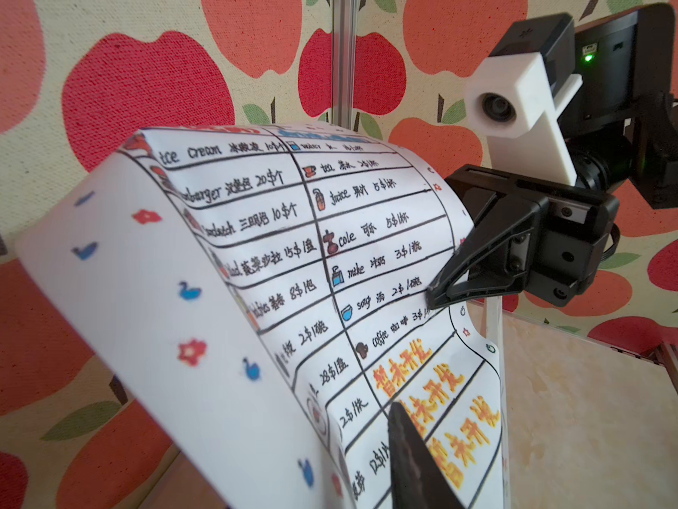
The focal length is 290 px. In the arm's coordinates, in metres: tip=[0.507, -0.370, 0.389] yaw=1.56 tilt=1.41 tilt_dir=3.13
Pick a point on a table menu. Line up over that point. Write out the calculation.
Table menu: pixel (251, 268)
Where the gripper would land: (345, 445)
Error right in the picture ≈ -0.034 m
Error up in the picture ≈ 0.033 m
Picture right, in the arm's axes = (cos(yaw), sin(yaw)) = (cos(1.56), sin(1.56)) = (0.011, 1.000)
Picture up, in the arm's axes = (-sin(yaw), cos(yaw)) = (-1.000, 0.011)
Move = error right · picture right + error up · picture up = -0.034 · (0.011, 1.000) + 0.033 · (-1.000, 0.011) = (-0.033, -0.034) m
Target = tip + move = (0.507, -0.370) + (-0.033, -0.034) = (0.474, -0.404) m
Length of the move = √((-0.033)² + (-0.034)²) = 0.047 m
Lined up already (within 0.02 m)? 0.047 ≥ 0.02, so no
